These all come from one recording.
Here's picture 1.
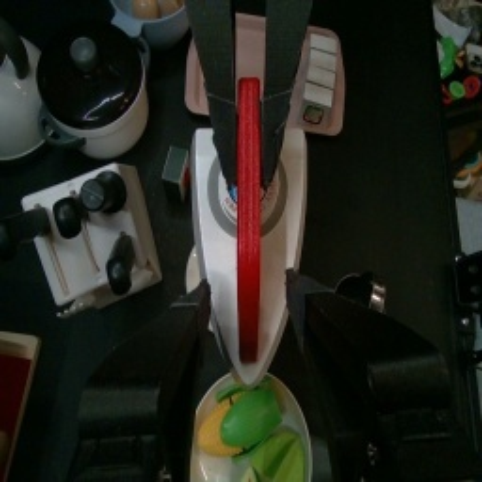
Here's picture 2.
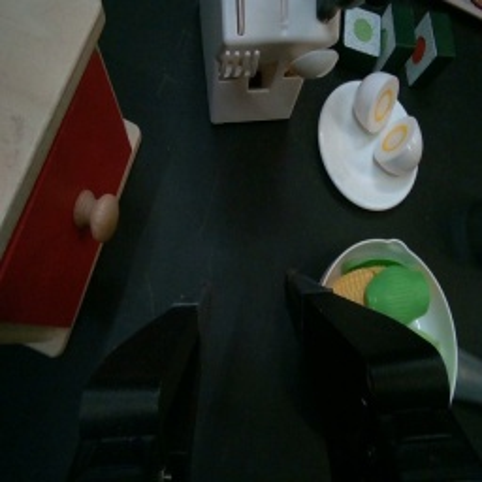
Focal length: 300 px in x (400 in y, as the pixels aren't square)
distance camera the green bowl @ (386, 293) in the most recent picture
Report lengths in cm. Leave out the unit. 20.2
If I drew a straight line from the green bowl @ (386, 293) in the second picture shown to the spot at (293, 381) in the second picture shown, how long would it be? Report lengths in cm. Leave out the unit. 8.2
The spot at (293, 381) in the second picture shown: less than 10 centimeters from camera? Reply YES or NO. NO
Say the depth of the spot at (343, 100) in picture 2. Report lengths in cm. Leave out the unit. 26.5
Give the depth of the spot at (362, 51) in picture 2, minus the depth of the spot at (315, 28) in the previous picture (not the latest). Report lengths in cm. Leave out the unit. -15.3
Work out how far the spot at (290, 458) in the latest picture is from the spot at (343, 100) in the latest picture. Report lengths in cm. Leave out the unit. 22.7
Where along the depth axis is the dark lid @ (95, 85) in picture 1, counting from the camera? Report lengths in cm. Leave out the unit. 29.6
